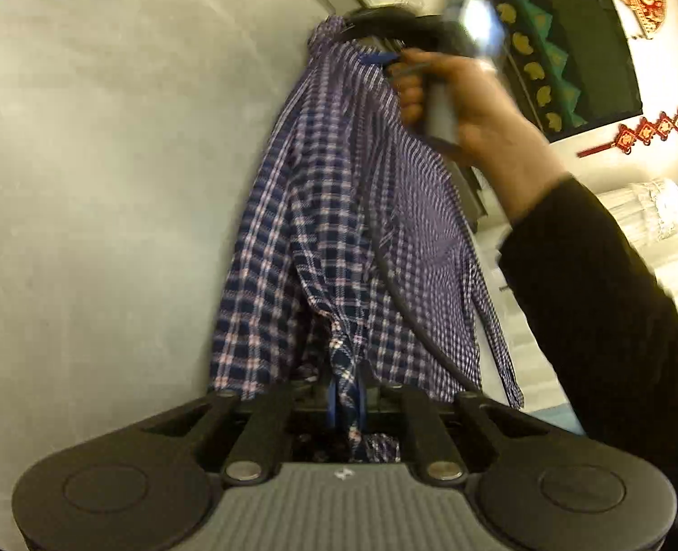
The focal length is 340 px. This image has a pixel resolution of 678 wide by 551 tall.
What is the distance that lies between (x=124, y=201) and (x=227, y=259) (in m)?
0.053

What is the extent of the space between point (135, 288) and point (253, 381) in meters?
0.056

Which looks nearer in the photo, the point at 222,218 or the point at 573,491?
the point at 573,491

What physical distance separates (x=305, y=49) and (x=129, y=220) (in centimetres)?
29.2

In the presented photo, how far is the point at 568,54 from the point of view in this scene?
106.3cm

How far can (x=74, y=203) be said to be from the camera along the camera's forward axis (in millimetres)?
86

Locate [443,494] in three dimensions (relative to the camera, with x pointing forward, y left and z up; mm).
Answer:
(51, -19, -41)

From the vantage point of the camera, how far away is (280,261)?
15.3 cm

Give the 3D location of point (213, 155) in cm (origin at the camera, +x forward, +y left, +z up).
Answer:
(15.4, 6.4, 6.1)

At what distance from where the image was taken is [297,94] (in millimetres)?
235

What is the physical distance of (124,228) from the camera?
0.104 meters

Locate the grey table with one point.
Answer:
[95,168]

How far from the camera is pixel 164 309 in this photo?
0.111 m

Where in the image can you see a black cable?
(399, 299)

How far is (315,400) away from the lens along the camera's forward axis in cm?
9.6

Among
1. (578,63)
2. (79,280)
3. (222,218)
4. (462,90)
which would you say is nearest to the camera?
(79,280)

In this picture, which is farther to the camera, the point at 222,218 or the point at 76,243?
the point at 222,218

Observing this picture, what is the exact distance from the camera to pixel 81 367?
0.255 feet

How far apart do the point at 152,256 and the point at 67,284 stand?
37 mm
